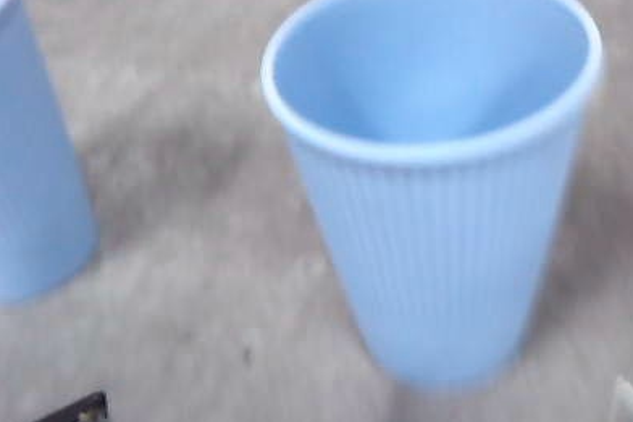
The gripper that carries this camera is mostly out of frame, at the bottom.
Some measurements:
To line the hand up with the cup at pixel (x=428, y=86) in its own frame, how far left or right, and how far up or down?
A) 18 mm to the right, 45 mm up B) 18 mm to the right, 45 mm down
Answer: A) 18 mm to the right, 45 mm up
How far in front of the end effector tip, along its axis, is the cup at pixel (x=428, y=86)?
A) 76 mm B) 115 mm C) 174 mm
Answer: B) 115 mm
